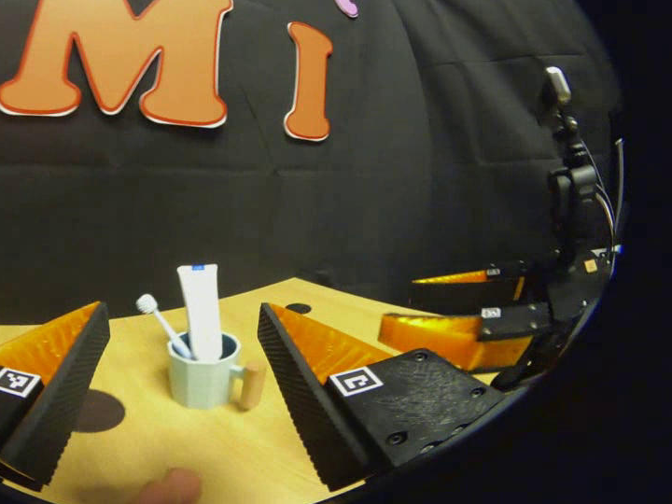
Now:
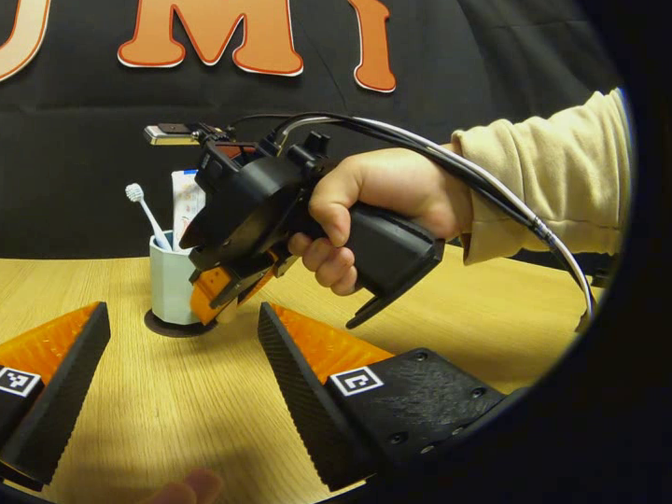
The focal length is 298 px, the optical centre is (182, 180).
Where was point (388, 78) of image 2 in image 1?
[322, 125]
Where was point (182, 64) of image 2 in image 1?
[75, 113]
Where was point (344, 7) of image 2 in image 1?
[284, 41]
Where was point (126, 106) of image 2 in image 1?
[5, 165]
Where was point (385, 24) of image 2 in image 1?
[326, 62]
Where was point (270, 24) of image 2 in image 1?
[192, 61]
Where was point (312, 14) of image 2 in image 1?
[245, 49]
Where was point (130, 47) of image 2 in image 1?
[12, 88]
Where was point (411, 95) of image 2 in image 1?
[343, 144]
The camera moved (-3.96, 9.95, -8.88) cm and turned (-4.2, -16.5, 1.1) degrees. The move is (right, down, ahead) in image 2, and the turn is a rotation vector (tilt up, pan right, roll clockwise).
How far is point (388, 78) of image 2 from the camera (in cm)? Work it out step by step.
Same point in image 1: (322, 125)
Lens distortion: too large to triangulate
Depth by eye ≈ 60.0 cm
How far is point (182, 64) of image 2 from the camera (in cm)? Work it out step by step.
Same point in image 1: (75, 113)
Lens distortion: too large to triangulate
Depth by eye ≈ 51.3 cm
